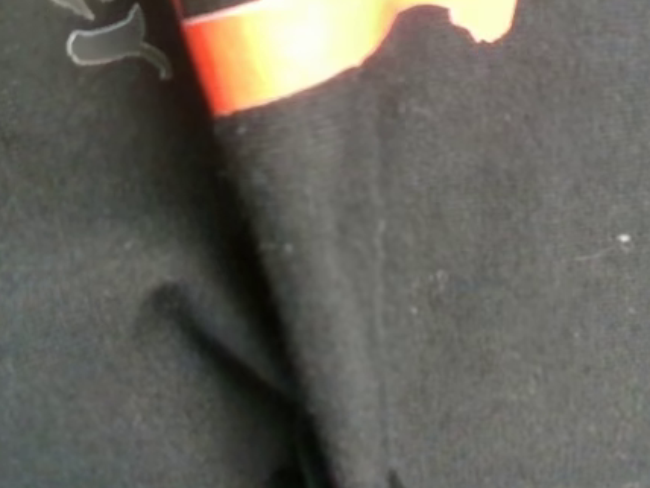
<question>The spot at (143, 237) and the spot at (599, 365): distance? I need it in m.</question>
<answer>0.065 m</answer>
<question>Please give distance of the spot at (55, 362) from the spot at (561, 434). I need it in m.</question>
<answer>0.070 m</answer>
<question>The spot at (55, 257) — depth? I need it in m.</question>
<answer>0.119 m</answer>
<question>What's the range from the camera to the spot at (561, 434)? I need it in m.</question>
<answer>0.131 m</answer>
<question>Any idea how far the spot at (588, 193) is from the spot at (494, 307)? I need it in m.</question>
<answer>0.020 m</answer>
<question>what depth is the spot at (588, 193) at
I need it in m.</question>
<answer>0.125 m</answer>
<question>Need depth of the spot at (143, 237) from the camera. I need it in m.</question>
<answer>0.121 m</answer>
